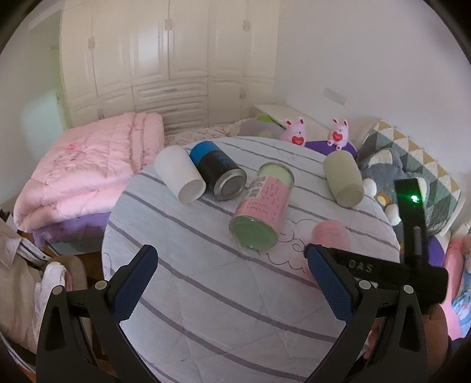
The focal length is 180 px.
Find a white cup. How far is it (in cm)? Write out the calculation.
Pixel: (174, 166)
Edge pixels: (165, 183), (194, 165)
Apparent size = √((194 - 165)² + (183 - 165)²) = 34 px
Physical size ≈ 5.7 cm
Depth = focal length × physical size / apparent size = 180 × 5.7 / 34 = 30.2 cm
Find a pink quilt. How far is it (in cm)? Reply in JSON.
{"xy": [84, 174], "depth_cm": 59.6}
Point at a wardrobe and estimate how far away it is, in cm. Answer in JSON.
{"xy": [197, 63], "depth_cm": 146.7}
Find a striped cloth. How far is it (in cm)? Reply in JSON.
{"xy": [223, 311], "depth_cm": 17.5}
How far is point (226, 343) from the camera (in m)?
0.146
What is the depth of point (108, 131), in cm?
93.6
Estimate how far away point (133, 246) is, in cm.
23.0
